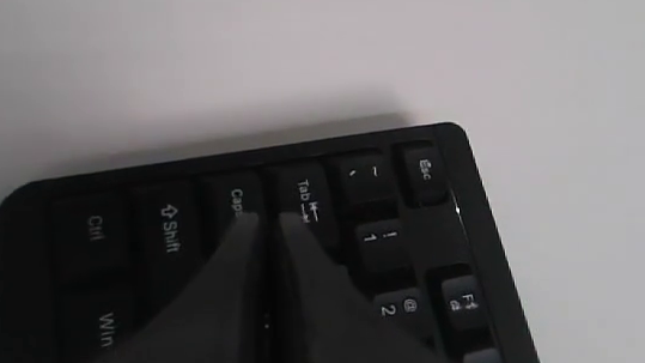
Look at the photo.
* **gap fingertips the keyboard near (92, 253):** 5.2 cm
